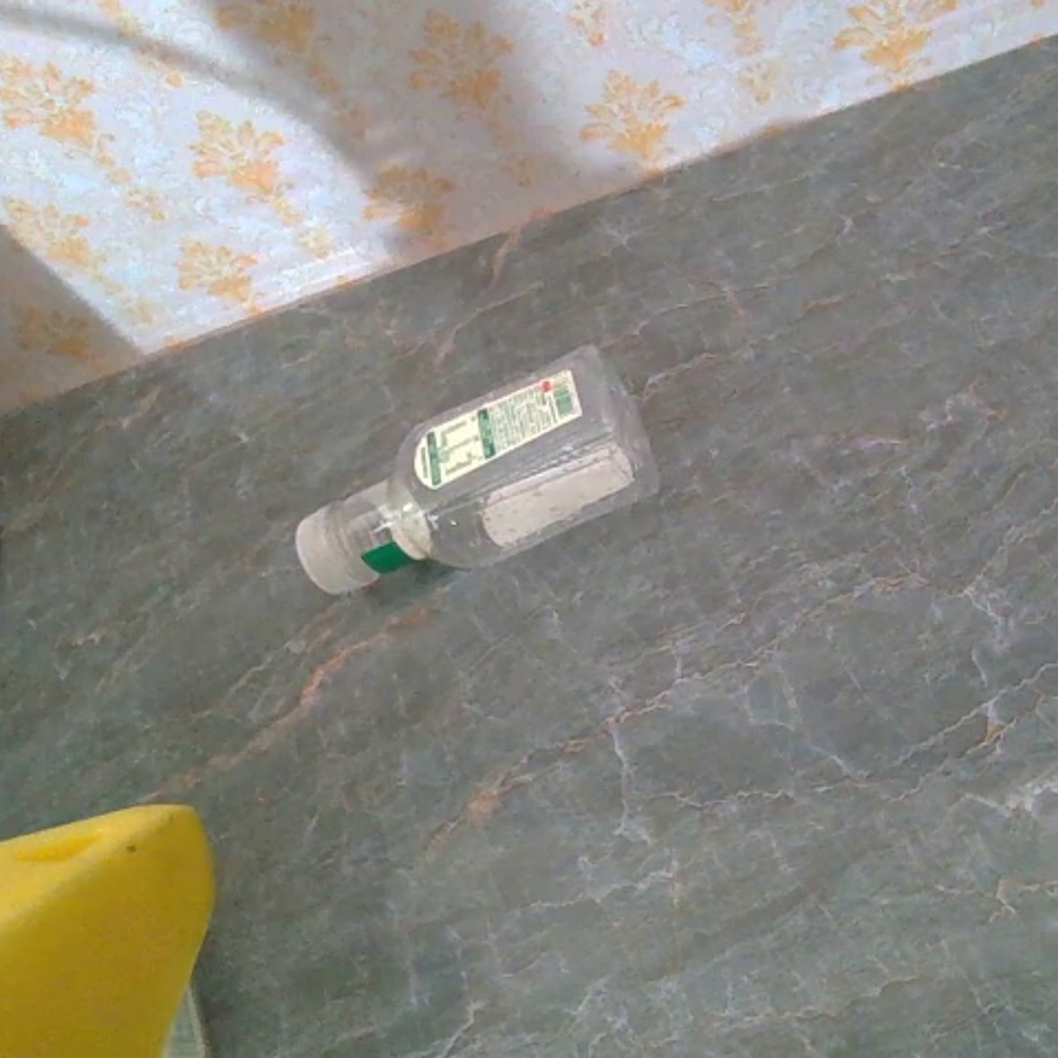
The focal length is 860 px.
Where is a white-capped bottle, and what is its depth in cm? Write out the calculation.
Location: (499, 472)
Opposite edges: (305, 568), (636, 412)
Apparent size = √((636 - 305)² + (568 - 412)²) = 366 px
Physical size ≈ 16.3 cm
Distance from the camera = focal length · physical size / apparent size = 860 · 16.3 / 366 = 38.3 cm
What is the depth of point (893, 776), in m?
0.29
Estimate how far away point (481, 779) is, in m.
0.35
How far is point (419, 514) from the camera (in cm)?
36.1
